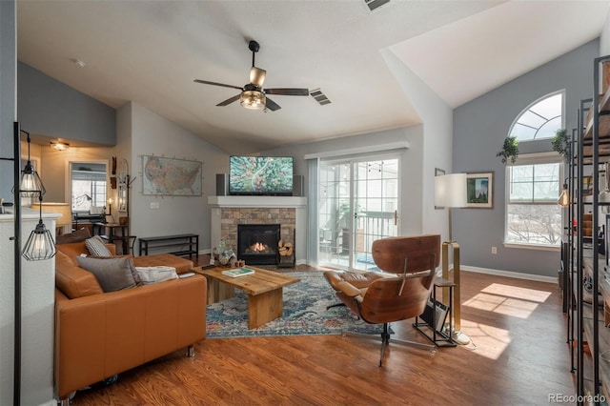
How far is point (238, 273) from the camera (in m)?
3.355
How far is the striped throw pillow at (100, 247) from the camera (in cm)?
329.8
